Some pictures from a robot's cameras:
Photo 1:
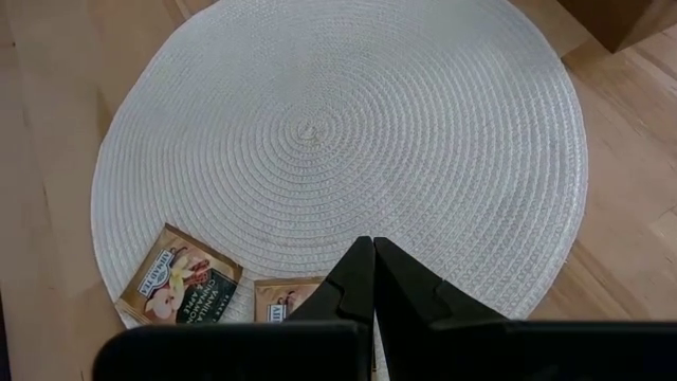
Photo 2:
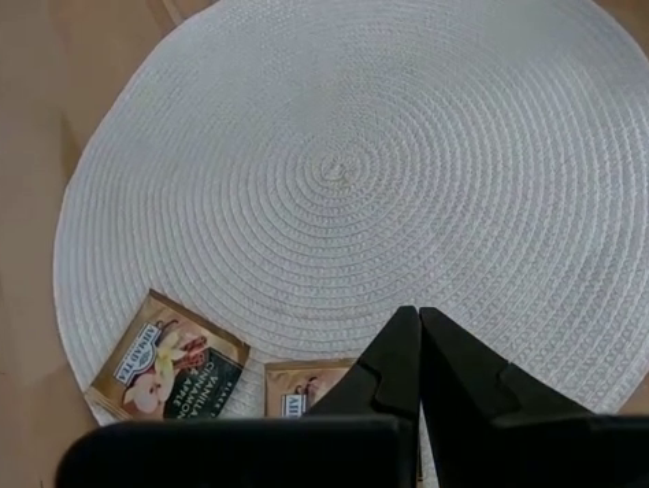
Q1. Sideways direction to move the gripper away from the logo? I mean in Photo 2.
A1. Right.

